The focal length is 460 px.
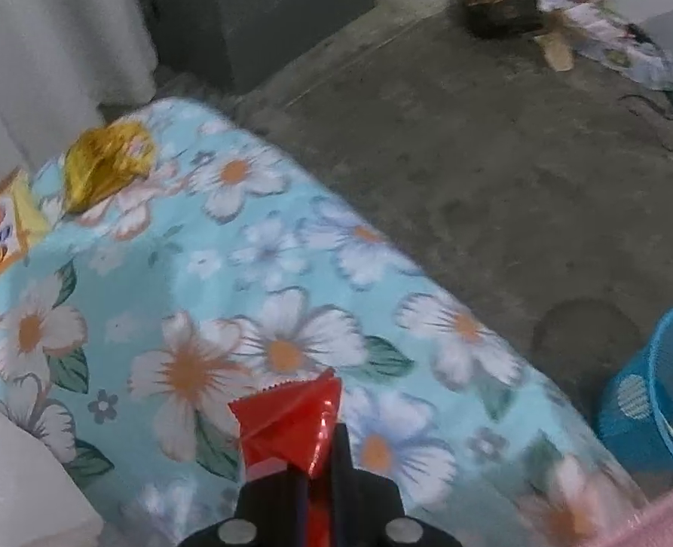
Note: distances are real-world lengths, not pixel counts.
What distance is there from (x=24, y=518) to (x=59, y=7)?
3.063 feet

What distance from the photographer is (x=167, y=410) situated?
0.205 metres

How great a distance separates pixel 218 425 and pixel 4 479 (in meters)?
0.118

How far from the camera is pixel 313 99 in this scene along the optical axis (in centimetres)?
100.6

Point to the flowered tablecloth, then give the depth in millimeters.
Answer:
(234, 291), 235 millimeters

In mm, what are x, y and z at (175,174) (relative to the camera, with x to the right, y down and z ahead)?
(-101, -65, 278)

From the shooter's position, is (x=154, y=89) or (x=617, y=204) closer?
(x=617, y=204)

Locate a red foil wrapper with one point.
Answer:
(287, 426)

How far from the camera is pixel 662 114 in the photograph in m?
1.053

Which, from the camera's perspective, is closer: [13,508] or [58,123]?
[13,508]

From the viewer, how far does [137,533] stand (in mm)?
175

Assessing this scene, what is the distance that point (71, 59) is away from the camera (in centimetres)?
76.1

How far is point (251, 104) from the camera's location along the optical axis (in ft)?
3.289

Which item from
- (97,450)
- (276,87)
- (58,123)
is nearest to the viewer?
(97,450)

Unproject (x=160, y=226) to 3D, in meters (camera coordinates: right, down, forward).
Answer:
(-0.101, -0.029, 0.256)

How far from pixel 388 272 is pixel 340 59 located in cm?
99.5

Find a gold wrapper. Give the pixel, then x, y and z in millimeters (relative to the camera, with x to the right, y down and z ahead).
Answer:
(106, 158), at (-147, -78, 269)

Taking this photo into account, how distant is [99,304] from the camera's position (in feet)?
0.748

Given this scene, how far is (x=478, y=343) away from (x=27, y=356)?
241 mm

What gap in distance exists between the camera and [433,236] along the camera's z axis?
830 mm
